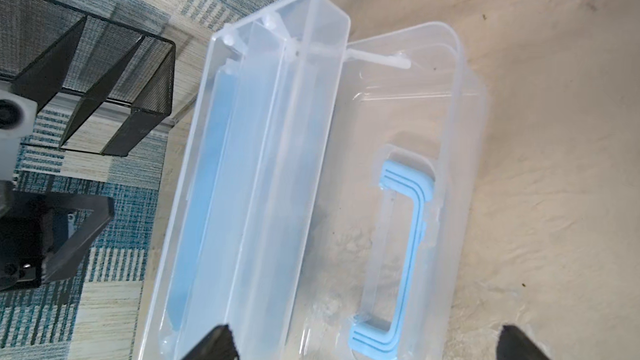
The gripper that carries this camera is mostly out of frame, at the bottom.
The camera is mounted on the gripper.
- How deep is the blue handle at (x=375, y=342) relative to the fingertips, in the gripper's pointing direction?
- That'd be 9.5 centimeters.
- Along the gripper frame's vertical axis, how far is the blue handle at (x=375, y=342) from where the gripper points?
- You'd move 12.7 centimeters down.
